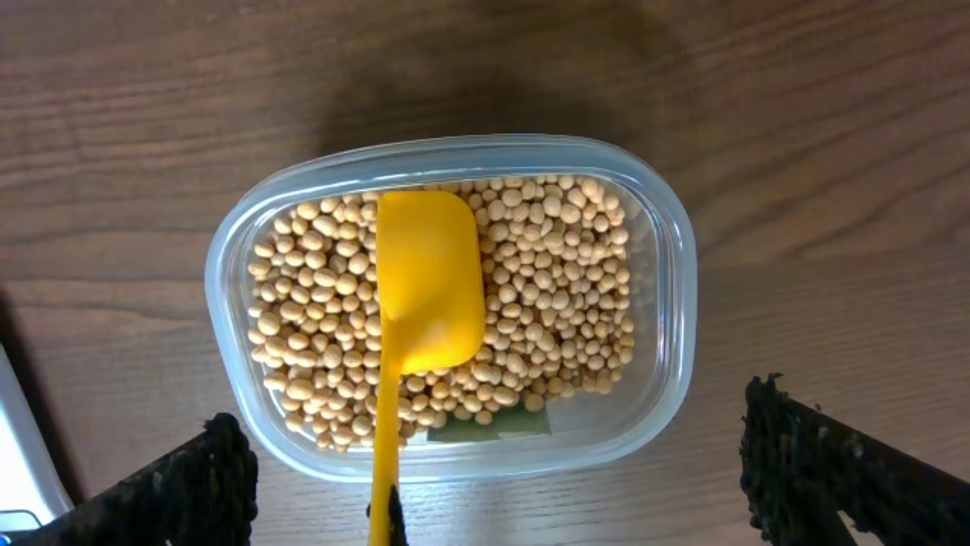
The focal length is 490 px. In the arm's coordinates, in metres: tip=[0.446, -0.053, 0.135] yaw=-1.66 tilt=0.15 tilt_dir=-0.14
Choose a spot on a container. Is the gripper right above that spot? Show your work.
Container: at (603, 425)
Going straight down, the gripper lands at: (479, 317)
Offset right in the picture: about 0.047 m
Offset up in the picture: about -0.047 m
Picture right, in the arm's axes = (cos(yaw), sin(yaw)) = (cos(-1.66), sin(-1.66)) = (-0.089, -0.996)
Picture up, in the arm's axes = (-sin(yaw), cos(yaw)) = (0.996, -0.089)
Move = offset right * picture right + offset up * picture up = 0.047 * (-0.089, -0.996) + (-0.047) * (0.996, -0.089) = (-0.051, -0.043) m
New position = tip + move = (0.446, -0.053) + (-0.051, -0.043) = (0.395, -0.096) m
Distance to move = sqrt((-0.051)^2 + (-0.043)^2) = 0.067 m
Lined up (within 0.02 m)? 0.067 >= 0.02, so no
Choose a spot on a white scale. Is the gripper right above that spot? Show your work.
White scale: at (35, 501)
Going straight down, the gripper lands at: (479, 317)
Offset right in the picture: about -0.231 m
Offset up in the picture: about -0.125 m
Picture right, in the arm's axes = (cos(yaw), sin(yaw)) = (cos(-1.66), sin(-1.66)) = (-0.089, -0.996)
Picture up, in the arm's axes = (-sin(yaw), cos(yaw)) = (0.996, -0.089)
Move = offset right * picture right + offset up * picture up = -0.231 * (-0.089, -0.996) + (-0.125) * (0.996, -0.089) = (-0.104, 0.241) m
New position = tip + move = (0.446, -0.053) + (-0.104, 0.241) = (0.342, 0.188) m
Distance to move = sqrt((-0.104)^2 + 0.241^2) = 0.262 m
Lined up (within 0.02 m)? 0.262 >= 0.02, so no
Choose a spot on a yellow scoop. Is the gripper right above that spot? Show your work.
Yellow scoop: at (429, 267)
Going straight down, the gripper lands at: (479, 317)
Offset right in the picture: about -0.016 m
Offset up in the picture: about 0.018 m
Picture right, in the arm's axes = (cos(yaw), sin(yaw)) = (cos(-1.66), sin(-1.66)) = (-0.089, -0.996)
Picture up, in the arm's axes = (-sin(yaw), cos(yaw)) = (0.996, -0.089)
Move = offset right * picture right + offset up * picture up = -0.016 * (-0.089, -0.996) + 0.018 * (0.996, -0.089) = (0.019, 0.014) m
New position = tip + move = (0.446, -0.053) + (0.019, 0.014) = (0.465, -0.039) m
Distance to move = sqrt(0.019^2 + 0.014^2) = 0.024 m
Lined up (within 0.02 m)? 0.024 >= 0.02, so no
